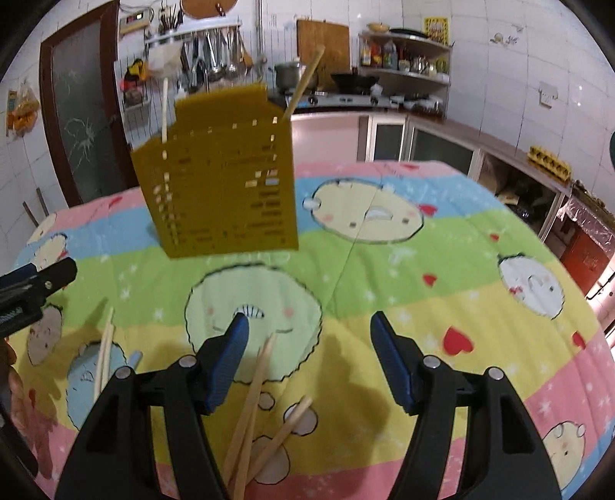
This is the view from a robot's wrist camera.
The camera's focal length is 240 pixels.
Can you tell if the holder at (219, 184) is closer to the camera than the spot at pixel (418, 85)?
Yes.
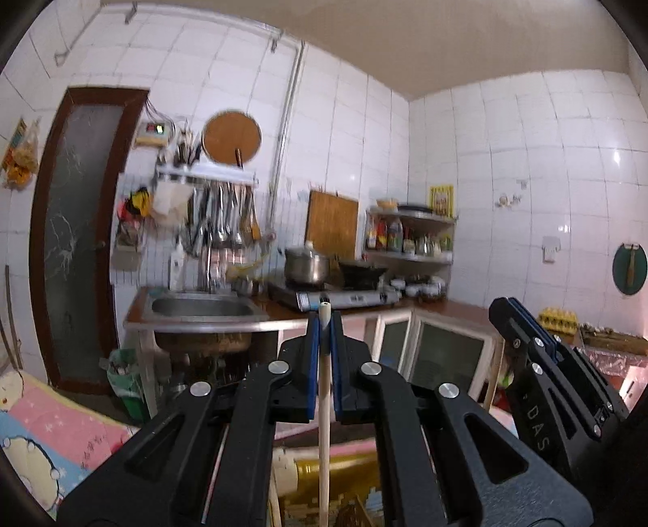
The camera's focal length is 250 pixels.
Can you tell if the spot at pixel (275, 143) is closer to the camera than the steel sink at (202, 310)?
No.
